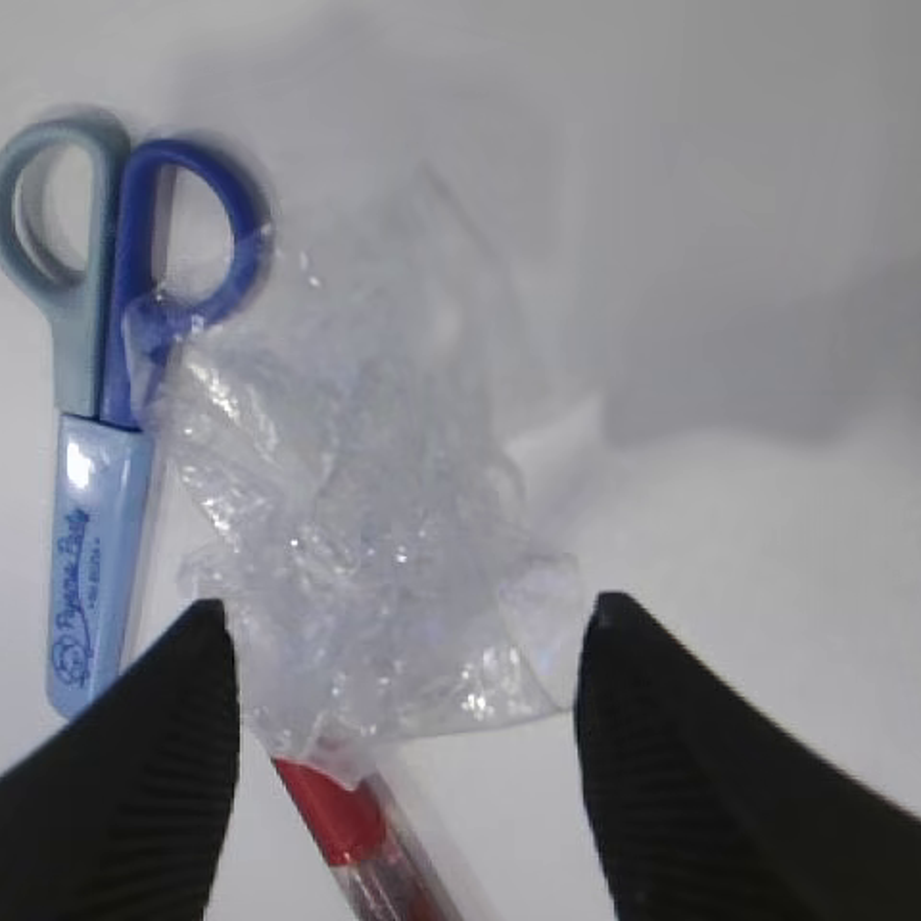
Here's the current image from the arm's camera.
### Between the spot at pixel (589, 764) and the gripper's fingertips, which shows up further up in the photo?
The gripper's fingertips

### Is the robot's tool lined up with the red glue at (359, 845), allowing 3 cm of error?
Nope

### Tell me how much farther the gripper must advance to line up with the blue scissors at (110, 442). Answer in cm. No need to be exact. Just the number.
7

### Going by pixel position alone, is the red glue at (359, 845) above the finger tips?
Nope

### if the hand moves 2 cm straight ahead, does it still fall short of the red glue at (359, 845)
Yep

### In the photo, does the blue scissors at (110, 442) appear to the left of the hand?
Yep

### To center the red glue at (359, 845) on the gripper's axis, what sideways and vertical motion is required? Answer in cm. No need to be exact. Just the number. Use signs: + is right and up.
-1, -8

